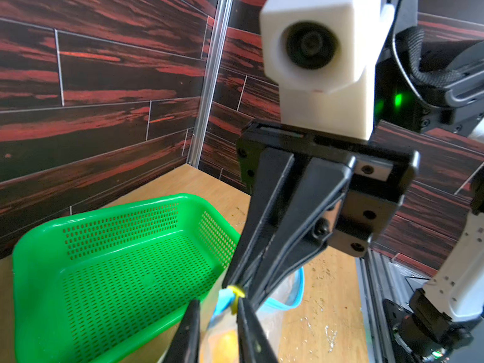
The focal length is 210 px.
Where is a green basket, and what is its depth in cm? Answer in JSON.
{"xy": [112, 269], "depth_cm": 43.0}
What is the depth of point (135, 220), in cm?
46.5
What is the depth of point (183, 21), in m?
0.56
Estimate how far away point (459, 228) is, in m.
0.64
